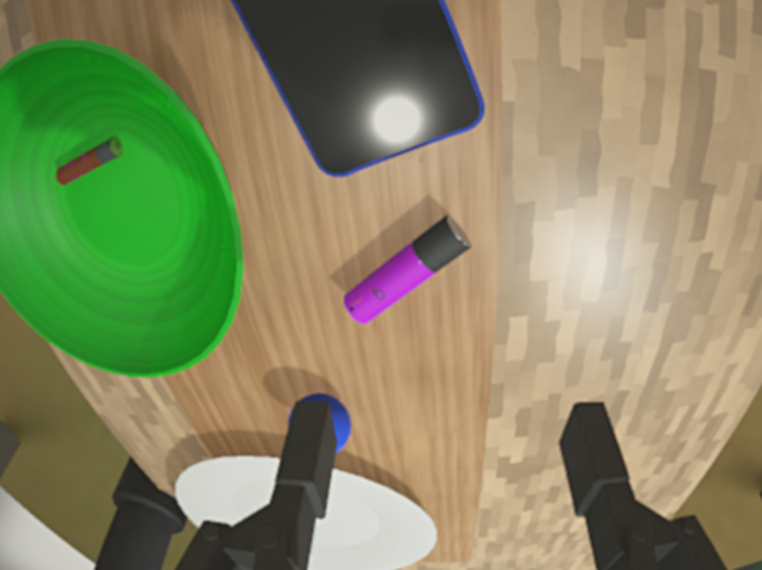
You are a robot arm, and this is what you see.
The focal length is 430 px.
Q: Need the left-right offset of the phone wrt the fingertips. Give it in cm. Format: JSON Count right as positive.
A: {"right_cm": -3.6}
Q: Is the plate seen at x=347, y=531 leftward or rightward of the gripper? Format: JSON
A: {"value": "left"}
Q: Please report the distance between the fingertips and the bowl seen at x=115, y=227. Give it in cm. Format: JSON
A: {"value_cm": 19.9}
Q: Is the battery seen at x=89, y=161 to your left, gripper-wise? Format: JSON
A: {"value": true}
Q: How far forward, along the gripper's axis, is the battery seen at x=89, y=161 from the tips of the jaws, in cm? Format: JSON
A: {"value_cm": 8.6}
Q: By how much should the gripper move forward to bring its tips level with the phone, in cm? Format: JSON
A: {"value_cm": 9.2}
